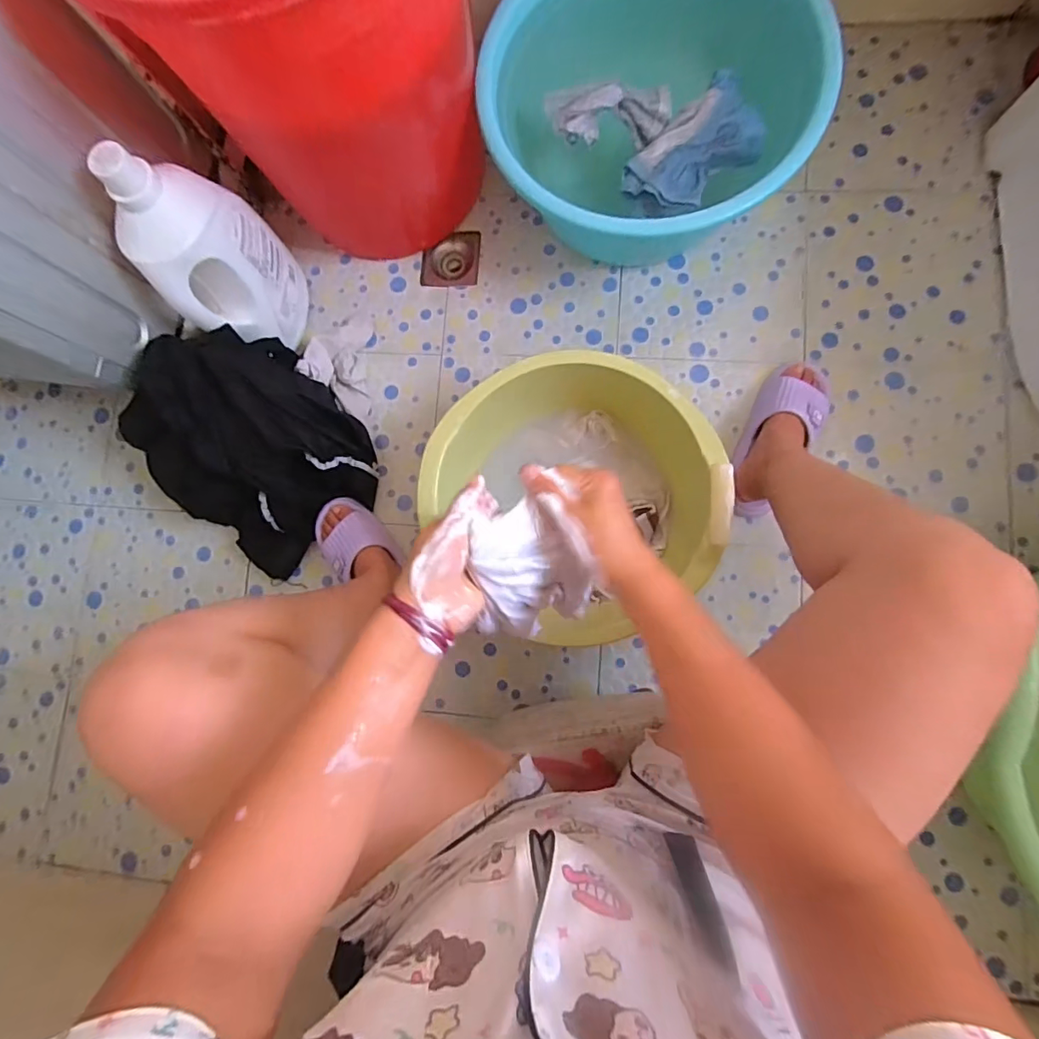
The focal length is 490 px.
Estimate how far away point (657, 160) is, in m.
0.661
